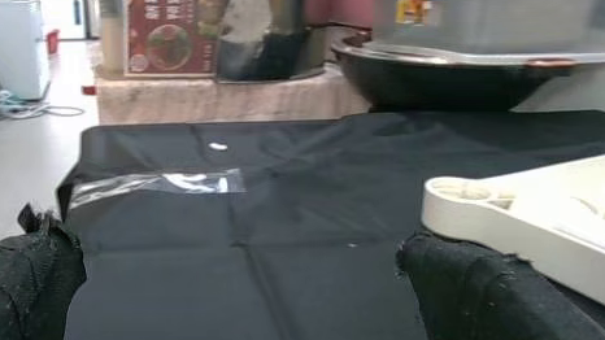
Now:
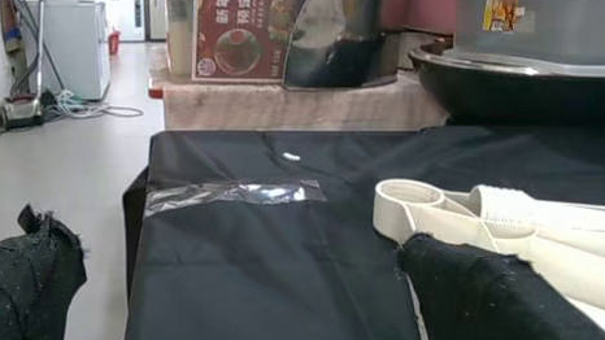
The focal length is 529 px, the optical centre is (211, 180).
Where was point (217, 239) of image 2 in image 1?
[139, 226]
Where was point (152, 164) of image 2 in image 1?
[81, 158]
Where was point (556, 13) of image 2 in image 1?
[458, 7]
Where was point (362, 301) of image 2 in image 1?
[272, 276]
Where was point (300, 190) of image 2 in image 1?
[223, 177]
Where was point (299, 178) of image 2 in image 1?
[223, 166]
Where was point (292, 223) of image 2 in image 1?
[213, 209]
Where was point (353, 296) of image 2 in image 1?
[264, 272]
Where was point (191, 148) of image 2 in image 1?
[119, 141]
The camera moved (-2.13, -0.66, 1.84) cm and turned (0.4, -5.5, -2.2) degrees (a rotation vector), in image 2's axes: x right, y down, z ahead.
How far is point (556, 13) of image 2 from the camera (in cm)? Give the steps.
Same point in image 1: (458, 7)
Lens distortion: small
With the camera's turn undone = (458, 7) rotated by (-0.4, 5.5, 2.2) degrees = (529, 13)
Disparity in x = 529 - 556 = -27 px
Pixels from centre = 529 - 211 = 318 px
Depth = (focal length · move right - pixels from centre · move ahead) / disparity = (529 · (-2.13) - 318 · 1.84) / (-27) = (-1126.77 - 585.12) / (-27) = -1711.89 / (-27) = 63.4 cm
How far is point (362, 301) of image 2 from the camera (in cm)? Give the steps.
Same point in image 1: (272, 276)
Lens distortion: small
With the camera's turn undone = (272, 276) rotated by (-0.4, 5.5, 2.2) degrees = (320, 285)
Disparity in x = 320 - 362 = -42 px
Pixels from centre = 320 - 211 = 109 px
Depth = (focal length · move right - pixels from centre · move ahead) / disparity = (529 · (-2.13) - 109 · 1.84) / (-42) = (-1126.77 - 200.56) / (-42) = -1327.33 / (-42) = 31.6 cm
